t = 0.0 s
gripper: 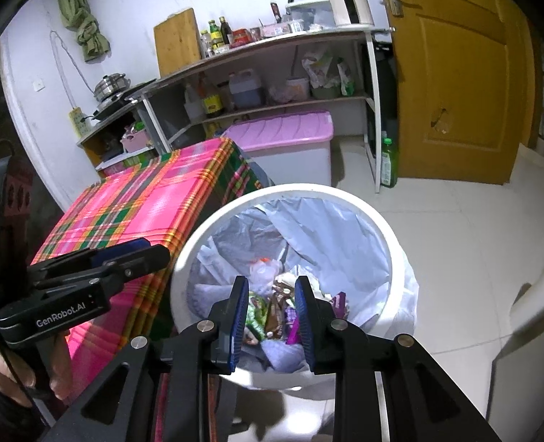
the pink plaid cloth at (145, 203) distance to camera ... 32.7 cm.
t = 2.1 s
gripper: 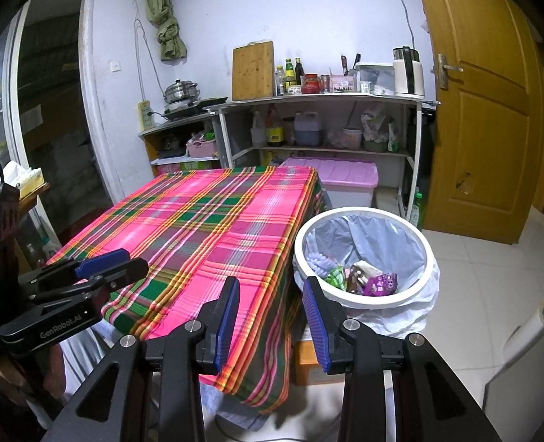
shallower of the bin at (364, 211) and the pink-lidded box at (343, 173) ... The bin.
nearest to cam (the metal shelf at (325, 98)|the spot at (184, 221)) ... The spot at (184, 221).
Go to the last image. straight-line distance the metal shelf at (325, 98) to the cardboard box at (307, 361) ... 101.2 cm.
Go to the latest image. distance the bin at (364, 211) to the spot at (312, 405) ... 55.9 cm.
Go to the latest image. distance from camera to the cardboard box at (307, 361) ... 42.5 cm.
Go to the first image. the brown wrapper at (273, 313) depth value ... 23.7 cm.
